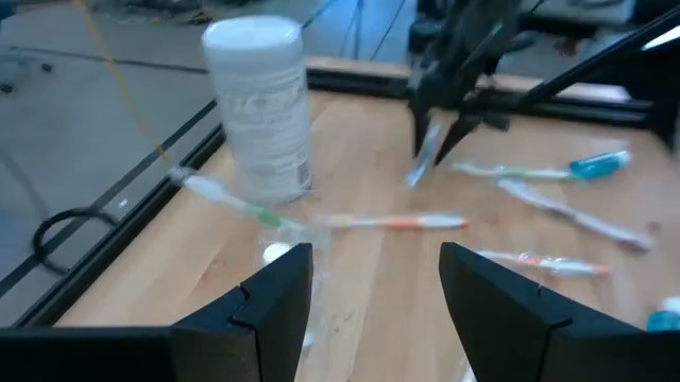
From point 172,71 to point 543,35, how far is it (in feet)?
9.24

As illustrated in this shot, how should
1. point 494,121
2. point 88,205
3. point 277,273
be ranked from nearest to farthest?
1. point 277,273
2. point 494,121
3. point 88,205

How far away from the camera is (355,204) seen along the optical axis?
47.1 centimetres

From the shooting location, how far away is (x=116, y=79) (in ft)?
9.03

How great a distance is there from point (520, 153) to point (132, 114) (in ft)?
8.34

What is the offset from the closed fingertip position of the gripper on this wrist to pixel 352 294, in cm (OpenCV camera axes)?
(0.0, 8.8, 25.8)

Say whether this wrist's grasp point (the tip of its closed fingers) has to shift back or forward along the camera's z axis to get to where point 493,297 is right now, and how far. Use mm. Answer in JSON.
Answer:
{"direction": "back", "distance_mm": 34}

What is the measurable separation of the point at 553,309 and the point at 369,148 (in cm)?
51.3

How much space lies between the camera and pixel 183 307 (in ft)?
1.17

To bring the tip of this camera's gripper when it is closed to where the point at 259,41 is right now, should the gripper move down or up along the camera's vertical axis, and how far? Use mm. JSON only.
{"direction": "up", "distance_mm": 173}

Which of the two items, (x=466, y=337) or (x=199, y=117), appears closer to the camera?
(x=466, y=337)

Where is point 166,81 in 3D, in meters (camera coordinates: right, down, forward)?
(-1.411, -0.907, 2.731)

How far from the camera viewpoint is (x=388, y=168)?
20.80 inches

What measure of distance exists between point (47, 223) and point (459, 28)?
59.28 inches

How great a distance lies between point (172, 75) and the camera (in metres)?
2.80

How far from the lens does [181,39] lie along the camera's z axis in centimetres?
337.9

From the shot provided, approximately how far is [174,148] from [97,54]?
1918 millimetres

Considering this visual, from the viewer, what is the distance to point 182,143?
2.08 meters

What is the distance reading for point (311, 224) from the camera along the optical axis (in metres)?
0.44

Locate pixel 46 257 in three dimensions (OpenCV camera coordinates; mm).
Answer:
(-1122, 238, 1287)

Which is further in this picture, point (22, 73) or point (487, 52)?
point (22, 73)

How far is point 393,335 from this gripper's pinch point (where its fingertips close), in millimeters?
257

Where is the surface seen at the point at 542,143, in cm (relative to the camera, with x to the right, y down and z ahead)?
(33.6, -8.5, 57.5)

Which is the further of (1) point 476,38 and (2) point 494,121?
(2) point 494,121

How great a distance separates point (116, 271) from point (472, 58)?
48.1 centimetres

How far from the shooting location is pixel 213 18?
371.0 centimetres

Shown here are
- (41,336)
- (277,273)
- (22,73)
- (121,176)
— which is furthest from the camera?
(22,73)
